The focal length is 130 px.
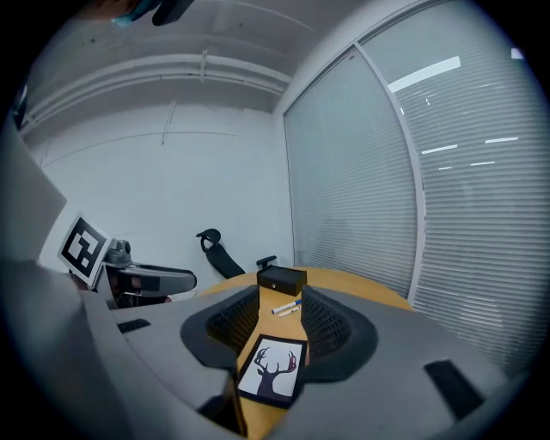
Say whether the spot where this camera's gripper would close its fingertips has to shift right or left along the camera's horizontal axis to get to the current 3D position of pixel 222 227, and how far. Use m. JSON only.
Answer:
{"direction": "left", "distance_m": 0.588}

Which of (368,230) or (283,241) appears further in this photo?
(283,241)

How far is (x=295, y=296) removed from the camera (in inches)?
23.92

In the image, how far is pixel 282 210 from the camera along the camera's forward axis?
1.55 m

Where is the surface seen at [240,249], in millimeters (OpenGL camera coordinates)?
(-415, -343, -1431)

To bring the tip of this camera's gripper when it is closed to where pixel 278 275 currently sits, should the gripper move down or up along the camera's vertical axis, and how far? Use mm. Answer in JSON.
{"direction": "down", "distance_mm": 278}

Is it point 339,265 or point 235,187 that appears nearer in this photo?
point 339,265

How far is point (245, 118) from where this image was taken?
1.46m

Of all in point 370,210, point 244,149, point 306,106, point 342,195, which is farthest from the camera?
point 244,149

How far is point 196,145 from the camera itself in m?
1.23

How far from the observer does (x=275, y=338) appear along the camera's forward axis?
13.88 inches

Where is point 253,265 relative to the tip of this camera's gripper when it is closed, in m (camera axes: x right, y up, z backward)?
(-0.264, -0.492, -1.387)

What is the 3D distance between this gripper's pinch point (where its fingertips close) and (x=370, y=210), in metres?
0.83

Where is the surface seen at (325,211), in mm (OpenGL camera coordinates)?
(397, 64, -1021)

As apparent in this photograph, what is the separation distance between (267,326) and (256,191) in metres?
1.35

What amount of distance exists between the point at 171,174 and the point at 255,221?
1086 millimetres

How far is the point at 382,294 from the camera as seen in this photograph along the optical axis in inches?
19.89

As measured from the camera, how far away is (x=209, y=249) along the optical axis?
115.9cm

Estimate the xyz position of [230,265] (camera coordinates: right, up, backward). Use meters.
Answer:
(-0.449, -0.454, -1.193)

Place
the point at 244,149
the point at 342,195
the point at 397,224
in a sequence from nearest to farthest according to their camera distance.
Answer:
the point at 397,224 → the point at 342,195 → the point at 244,149

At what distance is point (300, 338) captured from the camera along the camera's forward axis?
346 millimetres

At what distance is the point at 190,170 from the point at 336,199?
147.3 cm

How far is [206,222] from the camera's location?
4.236ft

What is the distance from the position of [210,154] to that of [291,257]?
59.71 inches

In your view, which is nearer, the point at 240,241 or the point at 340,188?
the point at 340,188

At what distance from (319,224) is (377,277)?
0.60 m

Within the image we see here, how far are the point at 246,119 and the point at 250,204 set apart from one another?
1.16 m
